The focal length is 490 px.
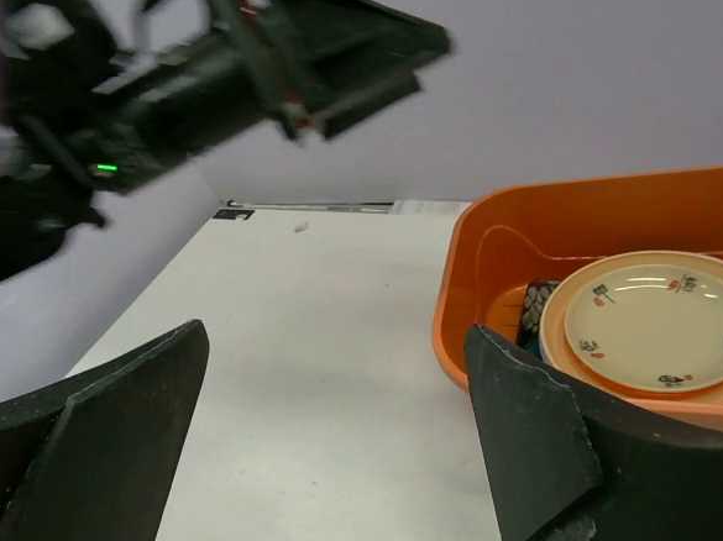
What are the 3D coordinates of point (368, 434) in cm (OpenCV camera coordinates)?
(0.9, 19.3, 56.5)

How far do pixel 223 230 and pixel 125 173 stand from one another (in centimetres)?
77.0

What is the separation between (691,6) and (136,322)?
3.034ft

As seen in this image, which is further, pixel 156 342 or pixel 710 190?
pixel 710 190

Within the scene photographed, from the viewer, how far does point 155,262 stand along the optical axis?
3.364 feet

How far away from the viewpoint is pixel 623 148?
66.5cm

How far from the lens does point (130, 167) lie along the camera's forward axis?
271mm

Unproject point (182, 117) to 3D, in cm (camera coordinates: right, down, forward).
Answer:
(-9.8, -8.3, 26.3)

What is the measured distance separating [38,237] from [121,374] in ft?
0.725

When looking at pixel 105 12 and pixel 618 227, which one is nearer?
pixel 618 227

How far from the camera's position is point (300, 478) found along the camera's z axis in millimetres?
552

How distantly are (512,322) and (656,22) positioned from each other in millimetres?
375

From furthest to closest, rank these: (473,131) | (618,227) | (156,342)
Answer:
(473,131) → (618,227) → (156,342)

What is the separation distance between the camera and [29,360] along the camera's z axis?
828 mm

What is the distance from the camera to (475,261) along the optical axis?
540mm

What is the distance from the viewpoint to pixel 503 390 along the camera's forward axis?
113 mm

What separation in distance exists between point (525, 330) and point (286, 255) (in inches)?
19.15

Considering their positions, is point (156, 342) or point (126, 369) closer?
point (126, 369)

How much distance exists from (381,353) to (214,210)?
678mm

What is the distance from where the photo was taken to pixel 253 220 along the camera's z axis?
101.3cm

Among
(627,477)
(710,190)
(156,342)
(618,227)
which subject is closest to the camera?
(627,477)

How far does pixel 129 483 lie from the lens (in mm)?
99

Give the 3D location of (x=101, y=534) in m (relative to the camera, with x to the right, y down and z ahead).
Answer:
(-0.049, 0.049, 0.088)
